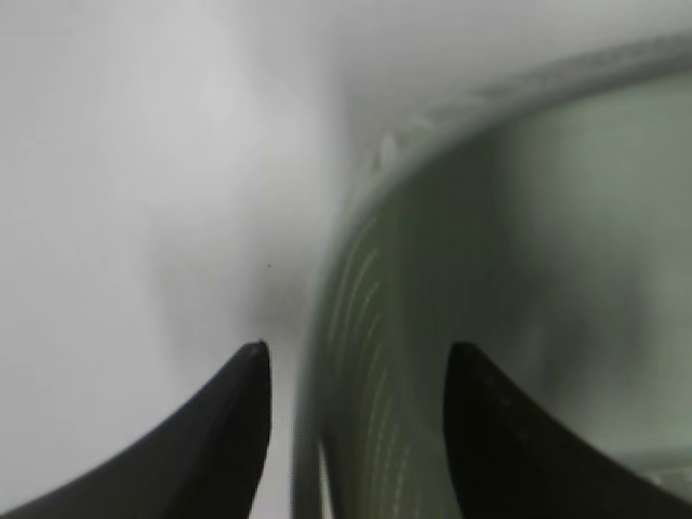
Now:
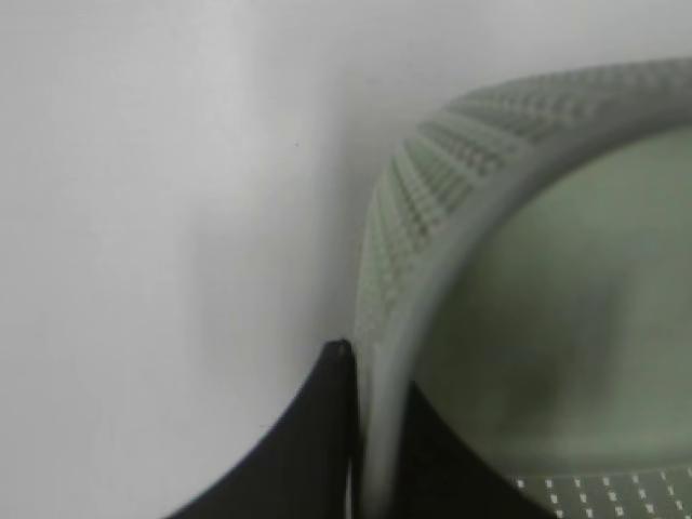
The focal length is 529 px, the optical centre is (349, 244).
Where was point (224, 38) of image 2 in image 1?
[142, 157]
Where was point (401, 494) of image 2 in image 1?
on the gripper
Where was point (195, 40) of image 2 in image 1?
[107, 164]
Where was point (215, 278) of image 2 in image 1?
hidden
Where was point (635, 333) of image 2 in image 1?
out of view
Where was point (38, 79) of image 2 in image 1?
out of view
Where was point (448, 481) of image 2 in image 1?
on the gripper
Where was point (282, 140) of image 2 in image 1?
[236, 265]
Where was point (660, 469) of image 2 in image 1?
out of view
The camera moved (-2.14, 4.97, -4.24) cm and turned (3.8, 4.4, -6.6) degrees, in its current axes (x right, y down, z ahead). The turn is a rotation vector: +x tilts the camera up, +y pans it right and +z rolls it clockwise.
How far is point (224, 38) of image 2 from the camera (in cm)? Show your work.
Same point in image 1: (142, 157)
Lens distortion: small
Without the rotation = (142, 157) rotated by (-3.8, -4.4, 6.6) degrees = (106, 164)
Shift in y = 164 - 38 = 126 px
Pixels from centre = 164 - 244 = -80 px
Depth = (focal length * move down - pixels from centre * move ahead) / shift = (529 * 4.97 - (-80) * (-4.24)) / 126 = (2629.13 - 339.2) / 126 = 2289.93 / 126 = 18.2 cm
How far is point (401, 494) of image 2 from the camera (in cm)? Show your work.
Same point in image 1: it moves with the camera, so can't triangulate
Depth ~ 6.6 cm
